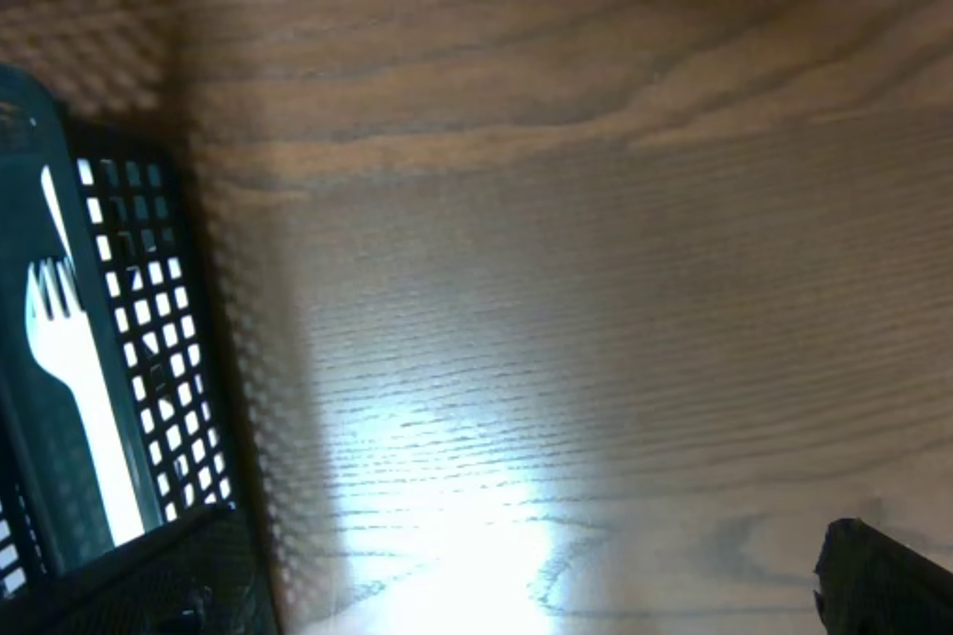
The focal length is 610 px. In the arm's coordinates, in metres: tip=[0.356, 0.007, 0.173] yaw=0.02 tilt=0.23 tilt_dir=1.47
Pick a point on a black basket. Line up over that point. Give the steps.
Black basket: at (21, 532)
Spot straight below the gripper: (518, 332)
Gap right in the picture: about -0.228 m
Gap up in the picture: about -0.093 m
Picture right, in the arm's axes = (cos(yaw), sin(yaw)) = (cos(0.02), sin(0.02)) = (1.000, 0.020)
Picture up, in the arm's axes = (-sin(yaw), cos(yaw)) = (-0.020, 1.000)
Move = gap right * picture right + gap up * picture up = -0.228 * (1.000, 0.020) + (-0.093) * (-0.020, 1.000) = (-0.226, -0.098) m
Goal = tip + move = (0.356, 0.007) + (-0.226, -0.098) = (0.130, -0.091) m
Distance to move = sqrt((-0.226)^2 + (-0.098)^2) = 0.246 m
Lined up before the move (within 0.02 m)? 0.246 >= 0.02, so no
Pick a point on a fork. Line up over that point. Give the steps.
Fork: at (55, 325)
Spot straight below the gripper: (518, 332)
Gap right in the picture: about -0.199 m
Gap up in the picture: about 0.004 m
Picture right, in the arm's axes = (cos(yaw), sin(yaw)) = (cos(0.02), sin(0.02)) = (1.000, 0.020)
Picture up, in the arm's axes = (-sin(yaw), cos(yaw)) = (-0.020, 1.000)
Move = gap right * picture right + gap up * picture up = -0.199 * (1.000, 0.020) + 0.004 * (-0.020, 1.000) = (-0.199, 0.000) m
Goal = tip + move = (0.356, 0.007) + (-0.199, 0.000) = (0.157, 0.007) m
Distance to move = sqrt((-0.199)^2 + 0.000^2) = 0.199 m
Lined up before the move (within 0.02 m)? 0.199 >= 0.02, so no
